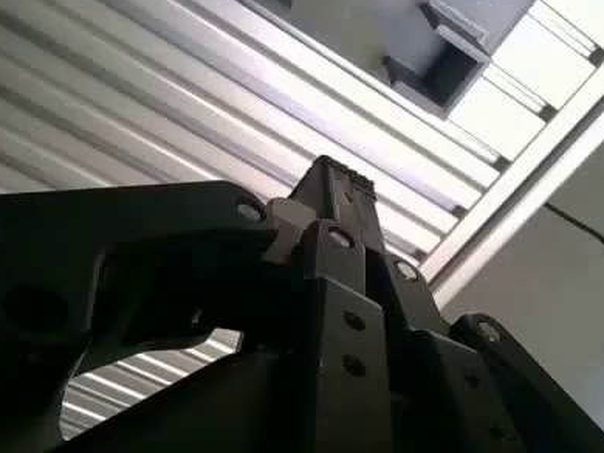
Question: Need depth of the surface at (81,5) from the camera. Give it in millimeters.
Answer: Approx. 319 mm

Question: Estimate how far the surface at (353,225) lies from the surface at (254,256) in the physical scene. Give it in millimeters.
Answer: Approx. 29 mm

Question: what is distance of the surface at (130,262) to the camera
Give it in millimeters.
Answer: Approx. 91 mm

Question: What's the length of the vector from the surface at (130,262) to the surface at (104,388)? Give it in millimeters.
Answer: Approx. 414 mm

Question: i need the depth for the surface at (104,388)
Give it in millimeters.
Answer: Approx. 468 mm

